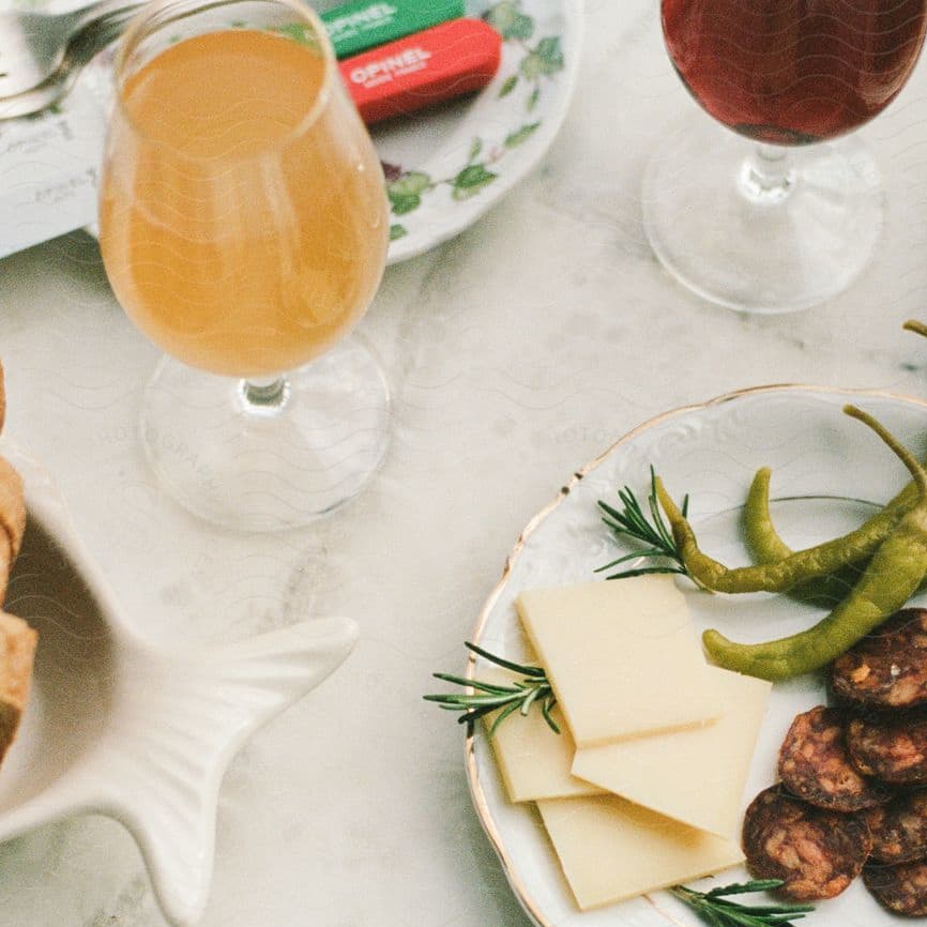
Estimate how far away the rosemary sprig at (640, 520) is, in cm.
74.3
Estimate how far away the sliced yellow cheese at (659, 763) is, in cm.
71.5
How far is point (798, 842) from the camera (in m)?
0.72
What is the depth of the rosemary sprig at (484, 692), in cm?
72.0
